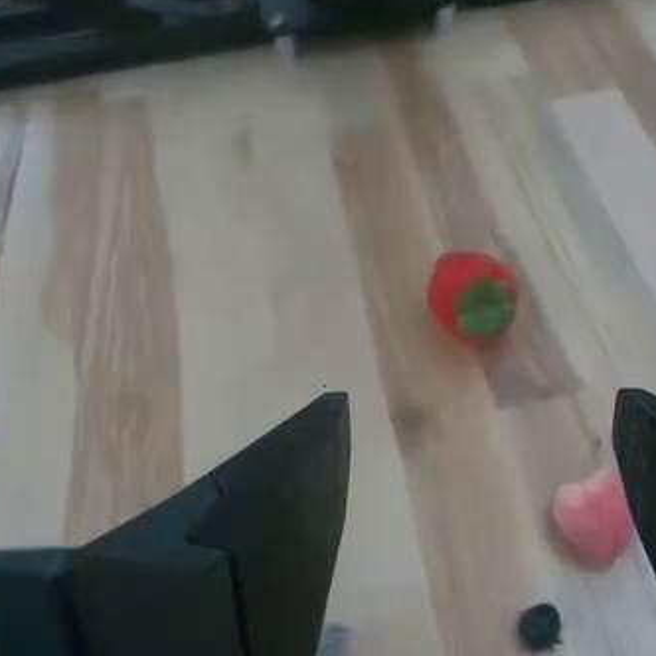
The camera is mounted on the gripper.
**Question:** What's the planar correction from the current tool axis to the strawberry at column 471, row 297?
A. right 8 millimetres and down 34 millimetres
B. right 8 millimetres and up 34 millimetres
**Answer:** A

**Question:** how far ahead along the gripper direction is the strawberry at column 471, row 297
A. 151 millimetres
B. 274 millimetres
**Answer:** A

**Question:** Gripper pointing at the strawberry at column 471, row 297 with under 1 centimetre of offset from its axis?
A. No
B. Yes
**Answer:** A

